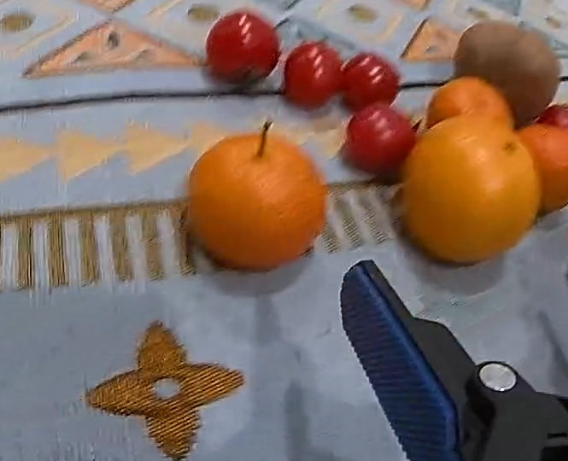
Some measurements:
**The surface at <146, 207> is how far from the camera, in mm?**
Approx. 182 mm.

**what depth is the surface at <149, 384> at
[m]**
Approx. 0.146 m.

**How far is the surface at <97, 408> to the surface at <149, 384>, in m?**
Approx. 0.016 m.

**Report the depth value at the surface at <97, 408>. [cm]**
Approx. 13.7 cm.

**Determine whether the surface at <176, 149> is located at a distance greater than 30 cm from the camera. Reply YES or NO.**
NO.

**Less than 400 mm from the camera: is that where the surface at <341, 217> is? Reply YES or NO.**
YES.

